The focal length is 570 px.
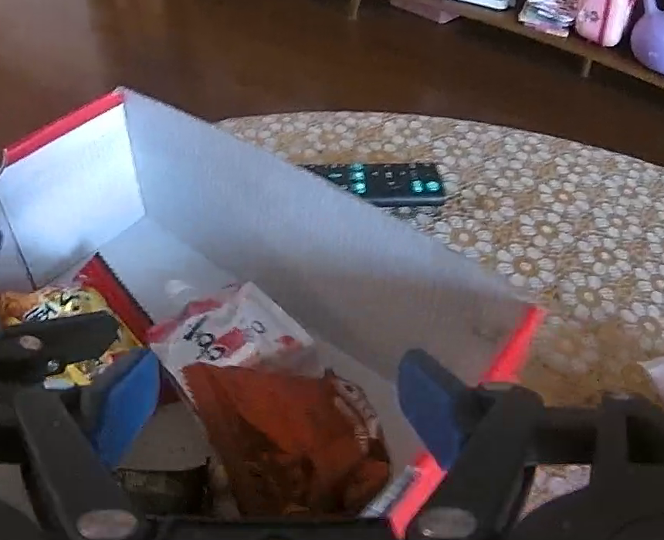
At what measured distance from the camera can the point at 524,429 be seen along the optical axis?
8.3 centimetres

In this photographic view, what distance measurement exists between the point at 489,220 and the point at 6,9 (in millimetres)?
2572

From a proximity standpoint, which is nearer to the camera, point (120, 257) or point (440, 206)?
point (120, 257)

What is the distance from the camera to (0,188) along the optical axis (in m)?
0.293

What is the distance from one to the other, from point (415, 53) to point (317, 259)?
60.65 inches

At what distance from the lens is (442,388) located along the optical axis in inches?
4.35

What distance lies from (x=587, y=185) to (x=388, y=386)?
0.261m

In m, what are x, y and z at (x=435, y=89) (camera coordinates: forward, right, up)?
(1.527, 0.293, 0.493)

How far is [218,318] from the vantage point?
30.2cm

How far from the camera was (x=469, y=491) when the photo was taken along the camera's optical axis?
0.066 meters

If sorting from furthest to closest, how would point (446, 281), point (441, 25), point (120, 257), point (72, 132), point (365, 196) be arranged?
point (441, 25), point (365, 196), point (120, 257), point (72, 132), point (446, 281)

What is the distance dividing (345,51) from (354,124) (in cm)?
129.1

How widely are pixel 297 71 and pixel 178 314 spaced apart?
141.3cm

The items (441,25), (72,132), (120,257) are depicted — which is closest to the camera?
(72,132)

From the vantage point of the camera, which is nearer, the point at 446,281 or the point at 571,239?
the point at 446,281

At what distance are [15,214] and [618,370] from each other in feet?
1.244

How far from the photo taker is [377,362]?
1.005ft

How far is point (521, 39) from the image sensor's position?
1.727 m

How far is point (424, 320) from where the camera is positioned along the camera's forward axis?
0.870 ft

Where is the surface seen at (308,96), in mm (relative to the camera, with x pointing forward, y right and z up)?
(1514, -60, 468)

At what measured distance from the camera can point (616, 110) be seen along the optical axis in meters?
1.452

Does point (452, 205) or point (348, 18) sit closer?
point (452, 205)

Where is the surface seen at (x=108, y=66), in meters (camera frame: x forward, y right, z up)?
(1.656, -0.705, 0.641)
